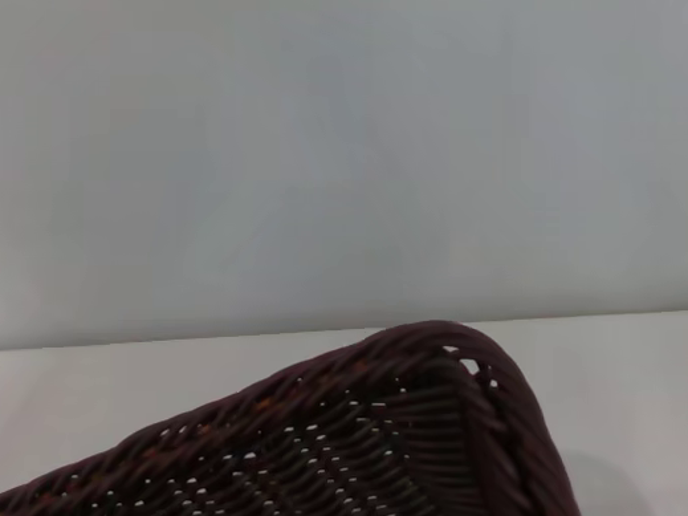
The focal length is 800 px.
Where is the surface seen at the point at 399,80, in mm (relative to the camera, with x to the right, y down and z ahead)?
(28, -88, 397)

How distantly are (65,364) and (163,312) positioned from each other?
82mm

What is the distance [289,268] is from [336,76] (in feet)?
0.467

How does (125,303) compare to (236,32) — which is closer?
(236,32)

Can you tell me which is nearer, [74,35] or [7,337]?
[74,35]

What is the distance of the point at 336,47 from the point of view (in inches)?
15.19

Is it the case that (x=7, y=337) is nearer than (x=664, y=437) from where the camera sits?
No

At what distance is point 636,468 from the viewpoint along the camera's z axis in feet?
1.278

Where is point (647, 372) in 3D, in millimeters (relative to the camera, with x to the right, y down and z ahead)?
(165, 62, 434)

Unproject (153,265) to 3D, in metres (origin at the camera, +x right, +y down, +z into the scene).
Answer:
(-0.119, 0.005, 0.508)

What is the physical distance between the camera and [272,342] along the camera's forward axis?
1.678ft

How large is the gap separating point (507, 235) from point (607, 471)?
0.142m

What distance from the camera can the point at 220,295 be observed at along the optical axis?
524 millimetres

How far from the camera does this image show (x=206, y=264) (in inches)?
19.81

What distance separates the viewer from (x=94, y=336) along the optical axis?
566 millimetres

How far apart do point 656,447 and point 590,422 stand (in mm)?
33

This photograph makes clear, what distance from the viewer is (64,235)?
0.491 m

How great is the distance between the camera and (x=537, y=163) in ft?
1.406

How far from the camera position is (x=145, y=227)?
1.582 feet

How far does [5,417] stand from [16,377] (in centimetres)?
3.4
